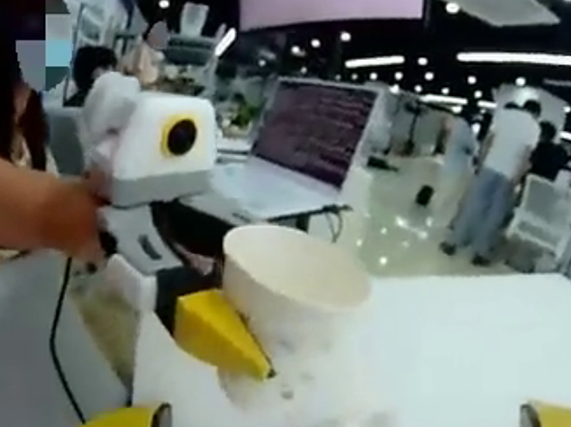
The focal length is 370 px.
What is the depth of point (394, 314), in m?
0.651
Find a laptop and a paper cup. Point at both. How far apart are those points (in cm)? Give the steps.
Laptop: pixel (293, 174), depth ≈ 81.5 cm
Paper cup: pixel (309, 328), depth ≈ 14.6 cm
Gap across the image ≈ 21.6 cm
Depth gap = 81.5 − 14.6 = 66.9 cm
Total distance = √(gap across the image² + depth gap²) = √(21.6² + 66.9²) = 70.3 cm
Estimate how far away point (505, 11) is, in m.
2.696
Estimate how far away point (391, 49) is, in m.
5.099
